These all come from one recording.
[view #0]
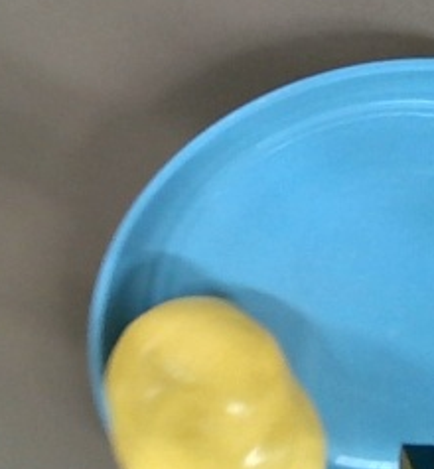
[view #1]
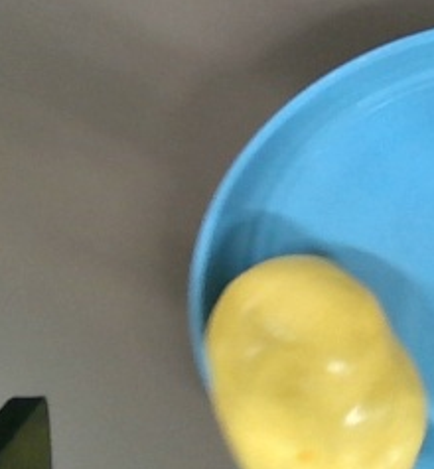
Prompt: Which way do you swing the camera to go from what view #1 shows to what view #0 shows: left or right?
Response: right

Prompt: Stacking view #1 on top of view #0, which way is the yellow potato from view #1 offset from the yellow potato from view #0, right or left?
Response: right

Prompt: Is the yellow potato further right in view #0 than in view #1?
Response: no

